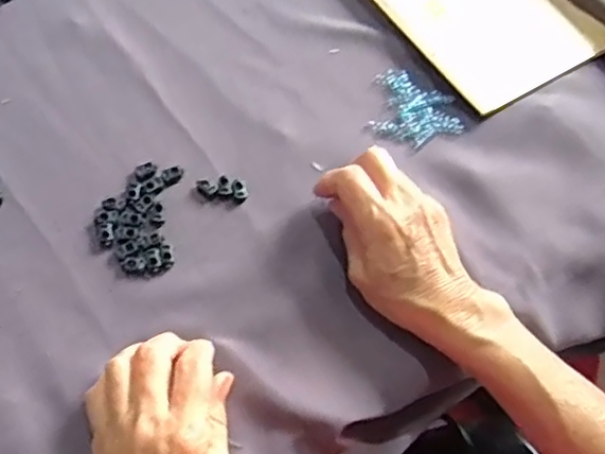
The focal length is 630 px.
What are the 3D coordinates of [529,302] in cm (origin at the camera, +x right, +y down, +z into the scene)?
(15.3, 5.2, 44.9)

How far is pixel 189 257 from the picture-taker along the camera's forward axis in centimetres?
41.2

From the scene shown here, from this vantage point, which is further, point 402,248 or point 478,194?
point 478,194

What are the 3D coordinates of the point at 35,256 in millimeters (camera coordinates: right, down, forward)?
(-175, 19, 398)

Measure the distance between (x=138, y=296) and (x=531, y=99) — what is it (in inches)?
13.10

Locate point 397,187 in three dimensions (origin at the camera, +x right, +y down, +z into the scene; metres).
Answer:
(0.058, -0.025, 0.400)

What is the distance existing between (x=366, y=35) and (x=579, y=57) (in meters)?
0.169

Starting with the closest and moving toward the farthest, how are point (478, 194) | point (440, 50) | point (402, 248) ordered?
point (402, 248), point (478, 194), point (440, 50)

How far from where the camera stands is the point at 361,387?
1.287ft

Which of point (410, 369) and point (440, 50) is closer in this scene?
point (410, 369)

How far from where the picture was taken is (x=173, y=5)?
508 millimetres

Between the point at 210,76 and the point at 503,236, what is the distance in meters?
0.246

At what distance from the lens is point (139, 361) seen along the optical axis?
334mm

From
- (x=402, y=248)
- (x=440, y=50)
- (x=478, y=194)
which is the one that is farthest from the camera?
(x=440, y=50)

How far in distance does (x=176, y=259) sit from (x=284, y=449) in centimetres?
13.6

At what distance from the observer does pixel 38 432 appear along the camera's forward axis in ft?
1.140

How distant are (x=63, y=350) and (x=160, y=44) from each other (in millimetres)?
251

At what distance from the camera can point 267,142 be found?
463mm

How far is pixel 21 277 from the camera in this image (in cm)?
39.0

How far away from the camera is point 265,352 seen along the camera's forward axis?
385mm

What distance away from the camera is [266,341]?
389mm

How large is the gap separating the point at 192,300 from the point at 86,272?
2.83 inches

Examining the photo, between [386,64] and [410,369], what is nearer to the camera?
[410,369]
